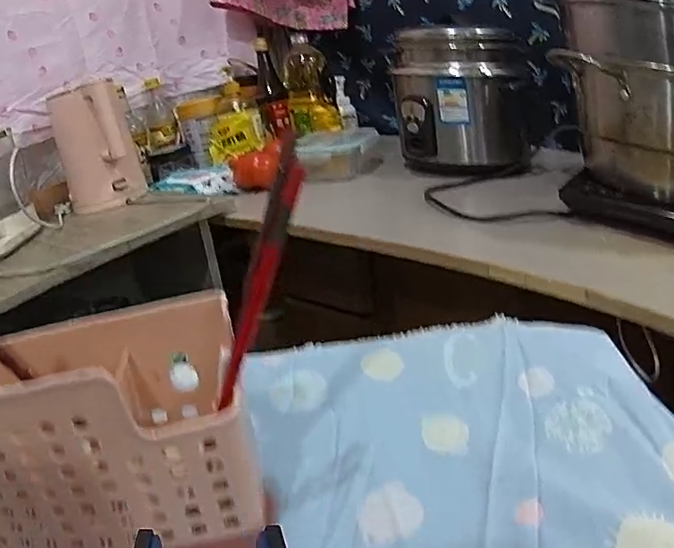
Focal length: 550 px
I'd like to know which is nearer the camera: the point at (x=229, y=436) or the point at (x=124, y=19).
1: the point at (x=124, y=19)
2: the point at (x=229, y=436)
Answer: 2: the point at (x=229, y=436)
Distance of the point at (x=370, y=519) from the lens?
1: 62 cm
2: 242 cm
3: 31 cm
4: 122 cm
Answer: 3: 31 cm
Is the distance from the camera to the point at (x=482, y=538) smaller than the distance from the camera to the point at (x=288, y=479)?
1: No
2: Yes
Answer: 2: Yes
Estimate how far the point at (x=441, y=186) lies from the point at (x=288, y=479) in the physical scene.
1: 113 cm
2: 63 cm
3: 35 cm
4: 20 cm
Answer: 2: 63 cm
